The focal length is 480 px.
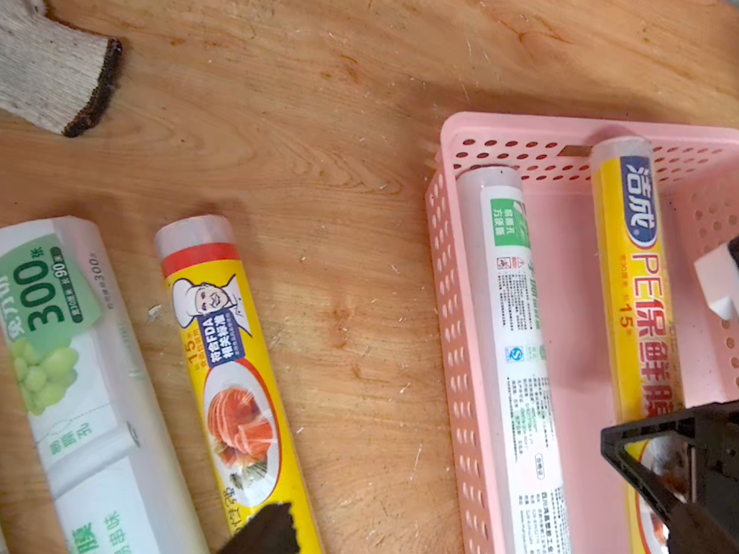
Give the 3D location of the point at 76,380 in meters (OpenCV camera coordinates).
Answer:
(-0.130, 0.044, 0.260)

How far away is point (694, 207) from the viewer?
362mm

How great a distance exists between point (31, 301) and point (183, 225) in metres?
0.071

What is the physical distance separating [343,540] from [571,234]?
25.7 cm

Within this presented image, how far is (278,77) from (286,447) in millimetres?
235

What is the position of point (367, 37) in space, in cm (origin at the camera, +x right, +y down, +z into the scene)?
(0.2, -17.6, 37.9)

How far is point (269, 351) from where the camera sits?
1.049 feet

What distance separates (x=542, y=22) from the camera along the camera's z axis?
1.349ft

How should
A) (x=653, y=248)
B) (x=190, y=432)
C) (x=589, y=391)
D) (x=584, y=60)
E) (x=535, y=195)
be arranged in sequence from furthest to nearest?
(x=584, y=60) > (x=535, y=195) > (x=589, y=391) > (x=190, y=432) > (x=653, y=248)

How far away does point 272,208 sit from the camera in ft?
1.116

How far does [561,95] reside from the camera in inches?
15.61

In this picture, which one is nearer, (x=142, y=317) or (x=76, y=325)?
(x=76, y=325)

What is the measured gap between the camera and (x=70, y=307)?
0.878ft

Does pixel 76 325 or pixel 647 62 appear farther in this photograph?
pixel 647 62

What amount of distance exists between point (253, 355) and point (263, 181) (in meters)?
0.116

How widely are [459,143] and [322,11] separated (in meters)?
0.169

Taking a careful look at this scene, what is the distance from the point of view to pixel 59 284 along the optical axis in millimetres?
269

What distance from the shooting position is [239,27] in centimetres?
36.6

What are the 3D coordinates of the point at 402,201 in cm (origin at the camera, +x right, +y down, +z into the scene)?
(2.8, -5.2, 35.4)

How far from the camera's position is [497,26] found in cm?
40.3

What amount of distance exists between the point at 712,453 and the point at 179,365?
0.288 metres

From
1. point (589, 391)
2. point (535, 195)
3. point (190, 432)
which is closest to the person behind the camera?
point (190, 432)

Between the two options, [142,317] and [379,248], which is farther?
[379,248]
